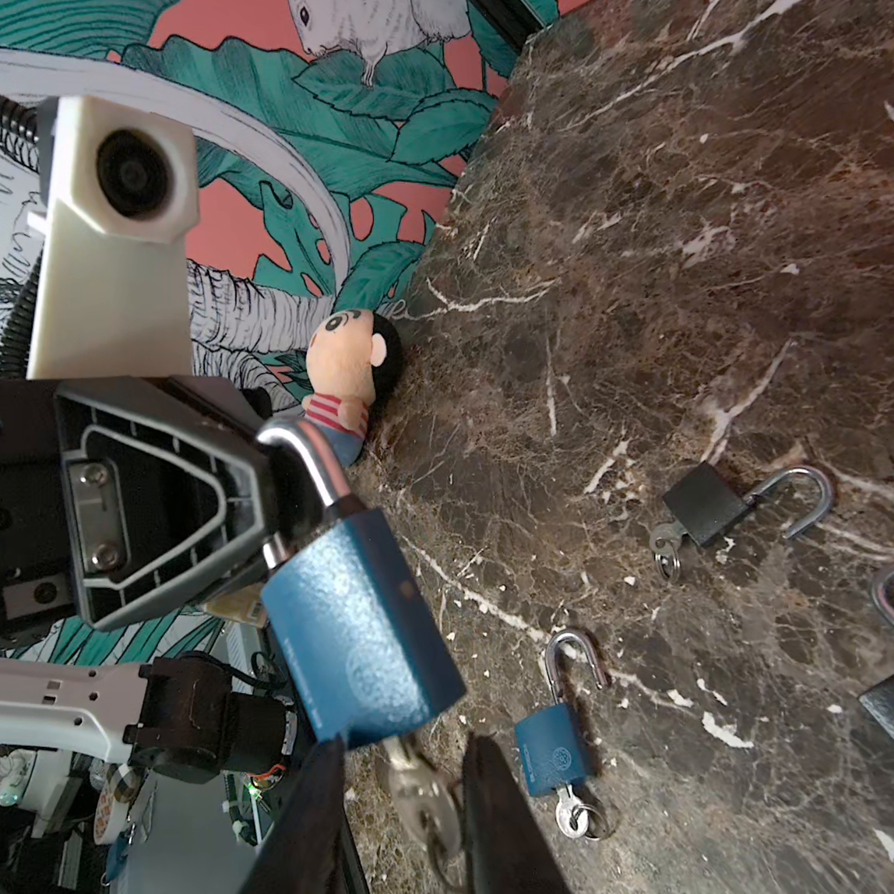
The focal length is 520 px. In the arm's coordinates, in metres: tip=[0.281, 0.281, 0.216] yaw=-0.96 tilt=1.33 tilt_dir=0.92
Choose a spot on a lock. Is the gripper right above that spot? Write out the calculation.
Lock: pixel (375, 674)
Spot straight below the gripper: (816, 853)
Error right in the picture: about 0.013 m (measured parallel to the ground, though from here the point appears left of the landing spot)
Error up in the picture: about 0.009 m
Picture right, in the arm's axes = (cos(yaw), sin(yaw)) = (cos(-0.96), sin(-0.96)) = (0.574, -0.819)
Picture up, in the arm's axes = (-sin(yaw), cos(yaw)) = (0.819, 0.574)
Move = error right * picture right + error up * picture up = 0.013 * (0.574, -0.819) + 0.009 * (0.819, 0.574) = (0.015, -0.005) m
Goal = tip + move = (0.281, 0.281) + (0.015, -0.005) = (0.296, 0.276) m
Distance to move = sqrt(0.015^2 + (-0.005)^2) = 0.016 m
Lined up (within 0.02 m)? 0.016 < 0.02, so yes
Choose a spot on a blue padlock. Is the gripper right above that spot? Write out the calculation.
Blue padlock: pixel (552, 745)
Spot straight below the gripper: (816, 853)
Error right in the picture: about -0.098 m
Error up in the picture: about 0.052 m
Picture right, in the arm's axes = (cos(yaw), sin(yaw)) = (cos(-0.96), sin(-0.96)) = (0.574, -0.819)
Picture up, in the arm's axes = (-sin(yaw), cos(yaw)) = (0.819, 0.574)
Move = error right * picture right + error up * picture up = -0.098 * (0.574, -0.819) + 0.052 * (0.819, 0.574) = (-0.014, 0.110) m
Goal = tip + move = (0.281, 0.281) + (-0.014, 0.110) = (0.267, 0.391) m
Distance to move = sqrt((-0.014)^2 + 0.110^2) = 0.111 m
Lined up (within 0.02 m)? 0.111 >= 0.02, so no
